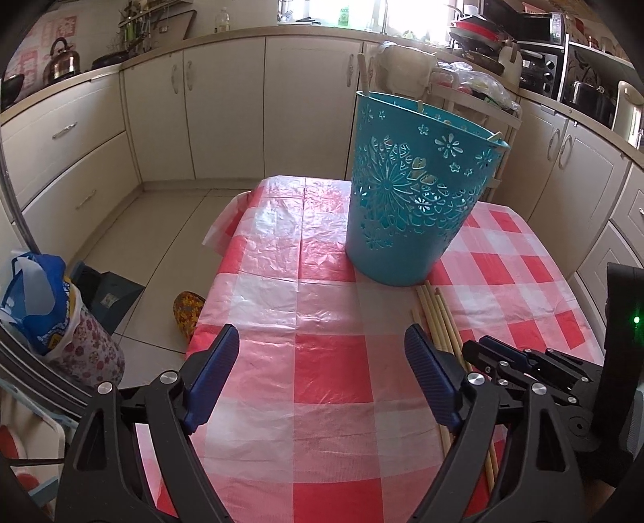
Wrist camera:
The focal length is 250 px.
Is the slipper at [186, 314] in front of the bin at [418, 193], as seen from the camera? No.
Does the spot at [253, 219] appear closer to the camera than the spot at [245, 434] in this picture? No.
What is the depth value of the spot at [500, 273]? Round it. 26 cm.
camera to the spot at [323, 427] distance pls
Round it. 14 cm.
So which is further, the spot at [253, 303] or the spot at [242, 56]? The spot at [242, 56].
How much distance lies between the spot at [323, 427] and the bin at [418, 193], point to point? Round it. 17 cm.
